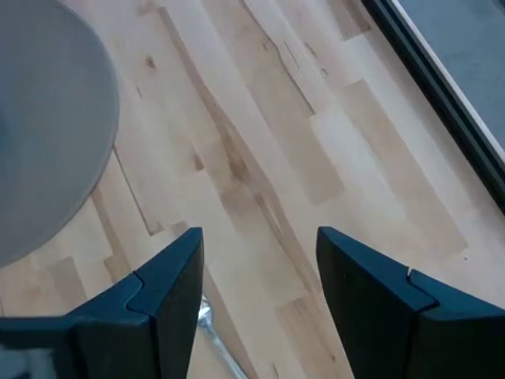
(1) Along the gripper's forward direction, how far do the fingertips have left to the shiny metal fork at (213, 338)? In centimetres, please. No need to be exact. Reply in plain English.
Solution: The remaining forward travel before the fingers are even with the shiny metal fork at (213, 338) is 18cm.
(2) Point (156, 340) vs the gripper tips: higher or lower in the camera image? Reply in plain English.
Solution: In the camera image, point (156, 340) appears lower than the gripper tips.
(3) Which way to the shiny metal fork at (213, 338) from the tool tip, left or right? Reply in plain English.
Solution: To line up with the shiny metal fork at (213, 338), the gripper must shift left.
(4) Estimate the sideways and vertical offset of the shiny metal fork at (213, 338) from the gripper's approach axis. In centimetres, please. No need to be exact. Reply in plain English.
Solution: The sideways and vertical offset from the gripper's axis to the shiny metal fork at (213, 338) is 3cm left and 21cm down.
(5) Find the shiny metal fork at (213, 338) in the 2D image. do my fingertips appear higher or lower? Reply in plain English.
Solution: In the 2D image, the fingertips appear higher than the shiny metal fork at (213, 338).
